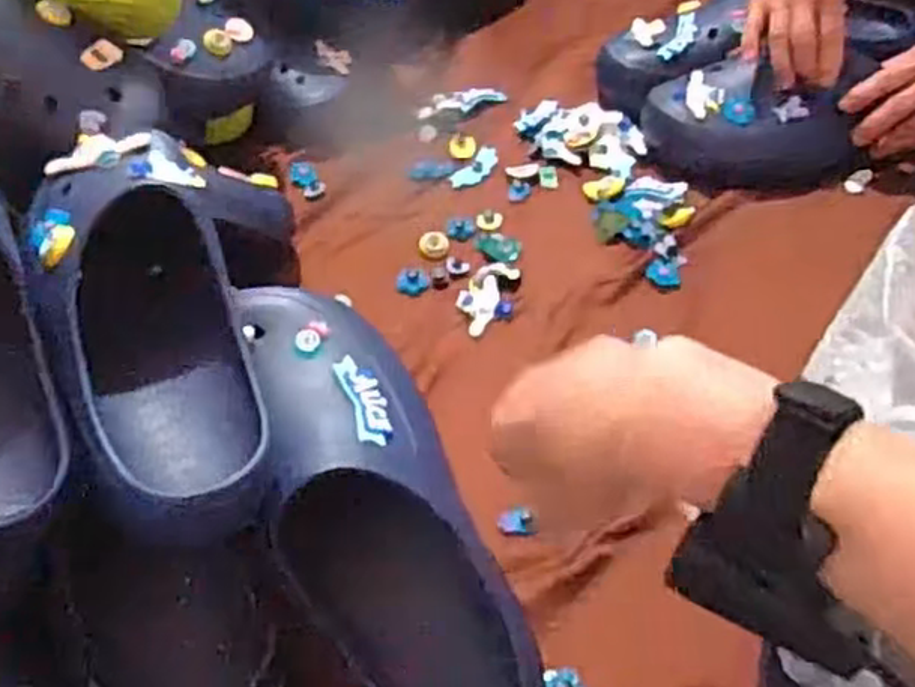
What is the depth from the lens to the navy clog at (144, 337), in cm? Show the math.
Edges: (86, 147), (192, 546)
Physical span parallel to the image plane: about 21.9 cm
Span in pixels = sqrt((192 - 86)^2 + (546 - 147)^2) = 413 px
Focal length: about 1000 px
Distance = focal length * physical span / span in pixels = 1000 * 21.9 / 413 = 53.0 cm
